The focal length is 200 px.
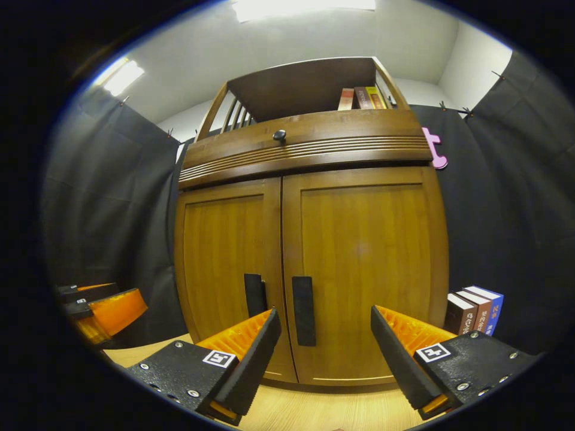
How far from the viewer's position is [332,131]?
0.349 meters

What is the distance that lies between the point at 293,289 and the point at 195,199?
325mm

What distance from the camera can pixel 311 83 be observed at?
0.630 metres

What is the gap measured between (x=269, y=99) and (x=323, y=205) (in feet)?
2.522

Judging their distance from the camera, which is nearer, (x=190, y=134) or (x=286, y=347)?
(x=286, y=347)

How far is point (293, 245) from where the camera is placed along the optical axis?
12.99 inches

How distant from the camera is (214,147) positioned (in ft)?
1.462

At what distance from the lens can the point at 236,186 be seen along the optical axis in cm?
39.8

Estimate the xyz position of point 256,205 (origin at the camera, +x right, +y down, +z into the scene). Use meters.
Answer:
(-0.063, -0.024, 0.381)

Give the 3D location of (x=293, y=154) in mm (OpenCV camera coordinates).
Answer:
(10, -136, 362)

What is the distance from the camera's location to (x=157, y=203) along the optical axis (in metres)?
1.095

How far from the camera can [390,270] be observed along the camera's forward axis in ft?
0.865

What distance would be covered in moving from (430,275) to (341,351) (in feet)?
0.744

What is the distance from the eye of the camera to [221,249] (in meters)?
0.389

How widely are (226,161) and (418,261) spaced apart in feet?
1.492

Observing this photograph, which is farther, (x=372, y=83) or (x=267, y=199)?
(x=372, y=83)

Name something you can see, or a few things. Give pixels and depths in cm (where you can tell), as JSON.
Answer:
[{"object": "dark vertical handle", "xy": [303, 312], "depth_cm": 27.3}, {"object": "round knob", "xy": [278, 136], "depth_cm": 36.3}, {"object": "light wooden tabletop", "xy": [315, 413]}]

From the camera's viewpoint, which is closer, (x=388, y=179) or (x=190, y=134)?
(x=388, y=179)
